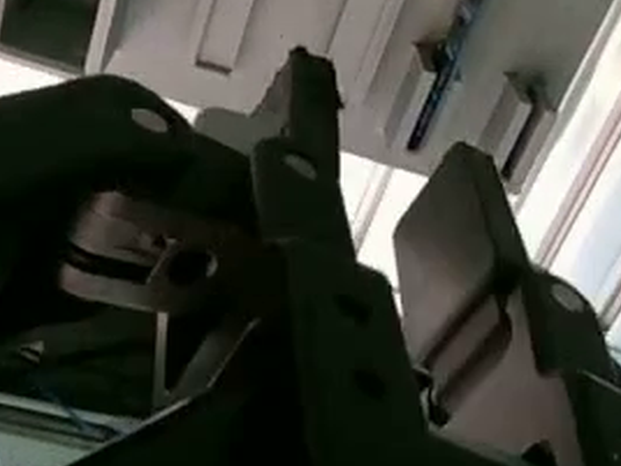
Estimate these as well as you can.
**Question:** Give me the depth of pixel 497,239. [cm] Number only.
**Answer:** 13.2

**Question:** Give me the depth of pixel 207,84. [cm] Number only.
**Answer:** 33.4

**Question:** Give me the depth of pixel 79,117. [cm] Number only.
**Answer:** 10.7

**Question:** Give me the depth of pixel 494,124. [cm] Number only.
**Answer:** 33.3

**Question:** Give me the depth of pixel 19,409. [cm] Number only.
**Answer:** 129.7

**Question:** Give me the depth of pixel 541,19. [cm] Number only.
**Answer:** 32.1

